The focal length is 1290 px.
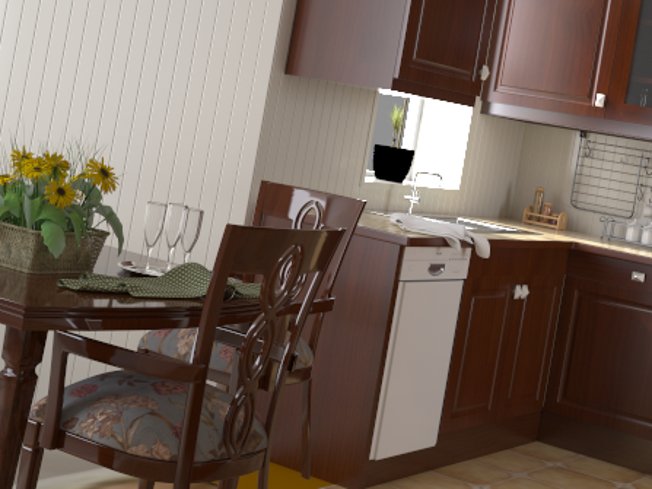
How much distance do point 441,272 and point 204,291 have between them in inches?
71.5

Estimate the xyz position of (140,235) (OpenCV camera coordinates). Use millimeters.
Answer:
(-607, -35, 4384)

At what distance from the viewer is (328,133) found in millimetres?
4635

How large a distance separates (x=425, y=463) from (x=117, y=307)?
2.34 meters

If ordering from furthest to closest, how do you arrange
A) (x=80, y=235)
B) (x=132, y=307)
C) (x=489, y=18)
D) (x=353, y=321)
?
(x=489, y=18)
(x=353, y=321)
(x=80, y=235)
(x=132, y=307)

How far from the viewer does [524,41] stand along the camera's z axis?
5.33m

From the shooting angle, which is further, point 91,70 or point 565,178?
point 565,178

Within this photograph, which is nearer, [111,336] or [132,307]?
[132,307]

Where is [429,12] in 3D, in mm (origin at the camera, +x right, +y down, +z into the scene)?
(337, -759, 4176)

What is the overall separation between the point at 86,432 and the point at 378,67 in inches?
80.0

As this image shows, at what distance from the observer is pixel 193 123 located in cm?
434

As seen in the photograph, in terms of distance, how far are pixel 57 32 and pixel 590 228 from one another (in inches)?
99.0

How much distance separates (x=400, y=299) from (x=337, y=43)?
34.2 inches

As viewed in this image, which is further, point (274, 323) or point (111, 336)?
point (111, 336)

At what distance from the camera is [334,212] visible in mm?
3479

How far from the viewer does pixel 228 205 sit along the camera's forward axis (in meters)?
4.35

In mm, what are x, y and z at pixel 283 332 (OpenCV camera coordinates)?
(-98, 207, 3172)

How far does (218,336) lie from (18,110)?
195 cm

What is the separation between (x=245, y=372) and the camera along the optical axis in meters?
2.40

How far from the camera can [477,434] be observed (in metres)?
4.76

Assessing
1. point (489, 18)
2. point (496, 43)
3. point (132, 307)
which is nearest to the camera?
point (132, 307)

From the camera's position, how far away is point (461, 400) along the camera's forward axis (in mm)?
4580

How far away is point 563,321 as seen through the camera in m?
5.09
